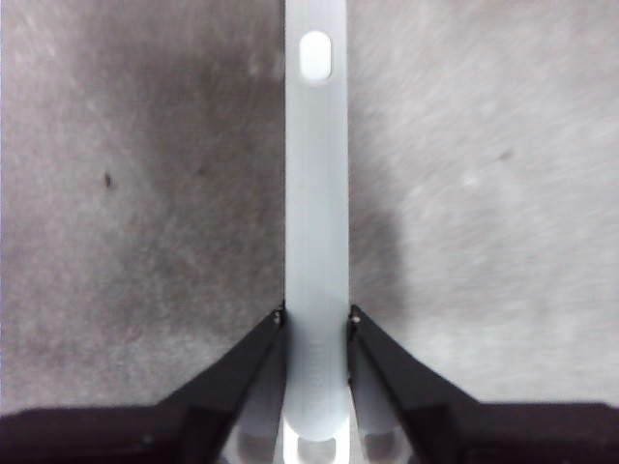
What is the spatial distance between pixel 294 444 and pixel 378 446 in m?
0.03

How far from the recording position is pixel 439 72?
0.17 meters

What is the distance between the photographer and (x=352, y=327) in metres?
0.12

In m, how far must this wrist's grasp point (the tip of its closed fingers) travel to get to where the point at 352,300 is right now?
0.03

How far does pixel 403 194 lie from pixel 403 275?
3.0cm

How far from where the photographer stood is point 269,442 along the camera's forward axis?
108 mm

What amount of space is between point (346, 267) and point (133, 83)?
95 millimetres

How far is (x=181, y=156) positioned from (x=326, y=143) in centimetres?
5.6

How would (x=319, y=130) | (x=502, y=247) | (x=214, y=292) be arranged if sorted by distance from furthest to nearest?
(x=502, y=247)
(x=214, y=292)
(x=319, y=130)

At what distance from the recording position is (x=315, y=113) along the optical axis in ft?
0.39

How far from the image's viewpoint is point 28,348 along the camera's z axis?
0.435 feet

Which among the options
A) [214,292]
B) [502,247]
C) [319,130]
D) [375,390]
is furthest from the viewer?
[502,247]

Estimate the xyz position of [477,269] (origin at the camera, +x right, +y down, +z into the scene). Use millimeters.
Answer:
(61, 14, 168)

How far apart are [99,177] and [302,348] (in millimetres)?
86

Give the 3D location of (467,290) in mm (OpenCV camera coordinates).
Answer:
(57, 22, 166)

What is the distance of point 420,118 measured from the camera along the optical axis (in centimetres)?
17.0

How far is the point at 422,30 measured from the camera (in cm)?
17.5

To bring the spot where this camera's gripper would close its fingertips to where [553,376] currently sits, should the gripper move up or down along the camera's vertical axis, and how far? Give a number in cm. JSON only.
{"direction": "down", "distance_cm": 2.8}

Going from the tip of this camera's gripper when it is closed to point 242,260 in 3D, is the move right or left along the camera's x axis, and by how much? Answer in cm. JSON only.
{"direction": "left", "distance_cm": 2.5}

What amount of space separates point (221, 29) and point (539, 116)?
0.427ft

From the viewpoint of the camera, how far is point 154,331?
0.14 m

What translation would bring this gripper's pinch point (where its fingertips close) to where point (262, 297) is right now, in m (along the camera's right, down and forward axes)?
(-0.018, -0.005, 0.016)

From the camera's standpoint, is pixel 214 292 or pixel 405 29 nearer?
pixel 214 292

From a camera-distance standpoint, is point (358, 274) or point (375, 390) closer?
point (375, 390)

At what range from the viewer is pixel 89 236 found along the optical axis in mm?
139

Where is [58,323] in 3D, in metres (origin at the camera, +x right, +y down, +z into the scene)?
(-0.079, 0.028, 0.135)

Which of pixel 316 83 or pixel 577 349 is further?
pixel 577 349
